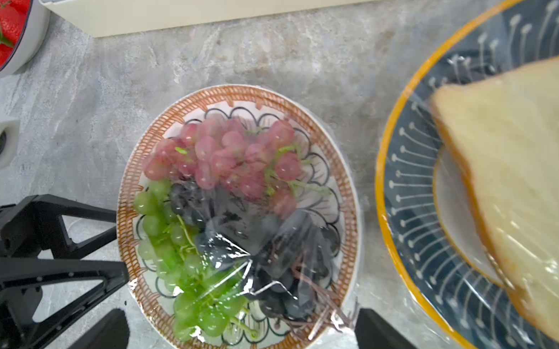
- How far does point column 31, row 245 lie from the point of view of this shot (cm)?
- Roughly 17.1 cm.
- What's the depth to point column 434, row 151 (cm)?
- Roughly 17.8 cm from the viewpoint.
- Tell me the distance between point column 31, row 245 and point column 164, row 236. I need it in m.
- I get 0.113 m.
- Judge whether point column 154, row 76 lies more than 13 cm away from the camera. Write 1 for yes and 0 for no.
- 1
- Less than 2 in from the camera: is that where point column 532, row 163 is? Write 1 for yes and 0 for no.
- 0
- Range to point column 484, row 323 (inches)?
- Point column 484, row 323 sits about 5.8 in away.
